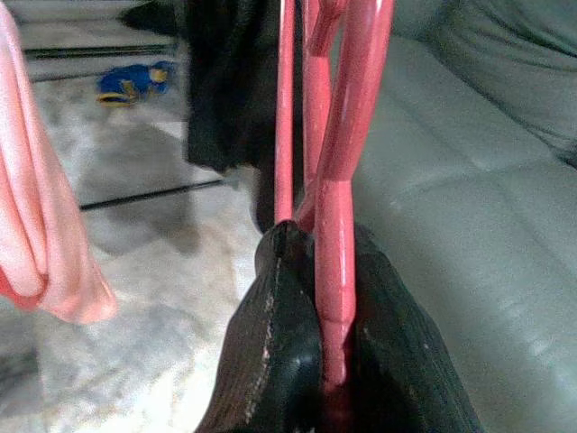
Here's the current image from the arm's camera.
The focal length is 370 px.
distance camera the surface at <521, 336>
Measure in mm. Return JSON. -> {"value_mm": 433}
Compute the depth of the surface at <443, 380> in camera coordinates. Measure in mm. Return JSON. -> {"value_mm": 54}
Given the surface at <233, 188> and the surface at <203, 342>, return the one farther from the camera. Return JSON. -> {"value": "surface at <233, 188>"}
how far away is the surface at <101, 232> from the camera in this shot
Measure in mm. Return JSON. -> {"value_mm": 851}
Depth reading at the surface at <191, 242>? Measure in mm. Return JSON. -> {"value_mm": 879}
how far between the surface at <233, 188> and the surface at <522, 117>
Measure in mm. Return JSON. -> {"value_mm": 737}
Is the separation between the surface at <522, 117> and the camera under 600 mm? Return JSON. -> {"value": false}
